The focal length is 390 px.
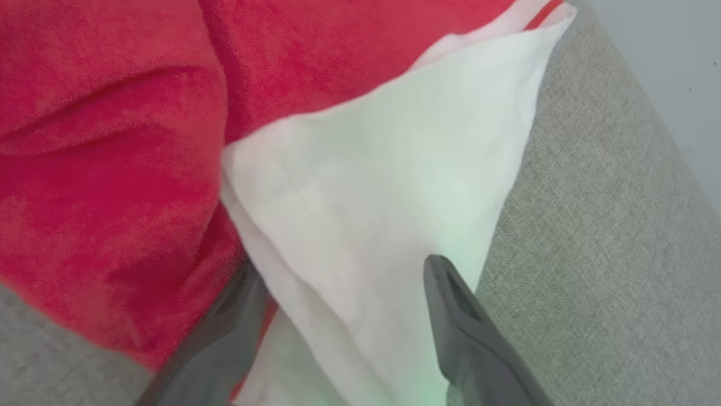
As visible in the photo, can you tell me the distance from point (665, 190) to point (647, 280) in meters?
0.045

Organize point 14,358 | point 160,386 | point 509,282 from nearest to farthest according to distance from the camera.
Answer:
point 160,386, point 14,358, point 509,282

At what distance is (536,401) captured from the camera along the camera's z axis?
67mm

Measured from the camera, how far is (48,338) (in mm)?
91

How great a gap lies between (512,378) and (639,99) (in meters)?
0.174

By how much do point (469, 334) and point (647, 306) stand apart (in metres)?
0.126

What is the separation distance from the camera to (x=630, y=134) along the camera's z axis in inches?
7.11

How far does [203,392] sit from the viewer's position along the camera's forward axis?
2.60 inches

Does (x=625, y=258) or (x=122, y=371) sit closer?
(x=122, y=371)

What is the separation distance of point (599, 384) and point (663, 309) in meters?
0.049

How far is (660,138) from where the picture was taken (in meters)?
0.189

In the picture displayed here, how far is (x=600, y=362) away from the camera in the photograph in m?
0.147

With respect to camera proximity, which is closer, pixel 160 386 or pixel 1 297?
pixel 160 386

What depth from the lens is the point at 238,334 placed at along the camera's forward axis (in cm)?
7.8

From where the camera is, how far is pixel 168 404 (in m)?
0.062

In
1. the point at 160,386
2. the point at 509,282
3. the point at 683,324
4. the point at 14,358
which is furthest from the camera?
the point at 683,324

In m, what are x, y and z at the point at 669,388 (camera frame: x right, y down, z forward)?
(0.127, 0.076, 0.159)

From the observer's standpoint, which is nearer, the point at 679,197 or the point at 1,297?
the point at 1,297

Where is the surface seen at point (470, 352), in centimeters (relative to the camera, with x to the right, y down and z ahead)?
(2.2, 3.0, 7.7)

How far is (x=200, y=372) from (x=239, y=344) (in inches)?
0.41

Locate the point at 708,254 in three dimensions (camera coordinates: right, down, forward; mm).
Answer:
(163, 24, 186)

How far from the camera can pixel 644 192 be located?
0.578 ft
